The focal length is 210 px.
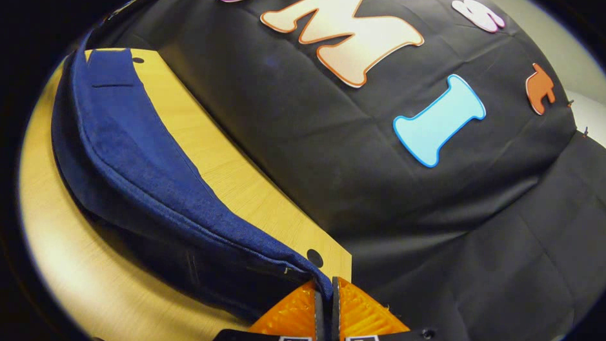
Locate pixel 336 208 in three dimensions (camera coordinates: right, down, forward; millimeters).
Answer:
(99, 128, 600)

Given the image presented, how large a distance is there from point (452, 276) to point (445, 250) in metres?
0.126

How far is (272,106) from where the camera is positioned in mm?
509

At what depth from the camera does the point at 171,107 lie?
477 mm

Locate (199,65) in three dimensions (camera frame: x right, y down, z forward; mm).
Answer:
(-335, -375, 508)

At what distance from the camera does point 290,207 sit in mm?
598

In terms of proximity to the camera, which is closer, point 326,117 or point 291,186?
point 326,117

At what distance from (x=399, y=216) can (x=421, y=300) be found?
1.266ft

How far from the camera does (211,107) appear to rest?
575 millimetres

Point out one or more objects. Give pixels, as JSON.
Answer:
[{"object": "jeans", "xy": [135, 170]}, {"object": "table", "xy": [110, 293]}]

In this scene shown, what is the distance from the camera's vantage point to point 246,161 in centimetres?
59.9

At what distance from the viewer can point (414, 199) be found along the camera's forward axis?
54.5 centimetres

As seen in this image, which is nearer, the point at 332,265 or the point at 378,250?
the point at 332,265

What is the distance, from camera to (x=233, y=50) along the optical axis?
463 millimetres

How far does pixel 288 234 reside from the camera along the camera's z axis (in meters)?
0.490

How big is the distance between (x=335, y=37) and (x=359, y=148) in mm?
334

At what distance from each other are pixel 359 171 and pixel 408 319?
0.634 meters
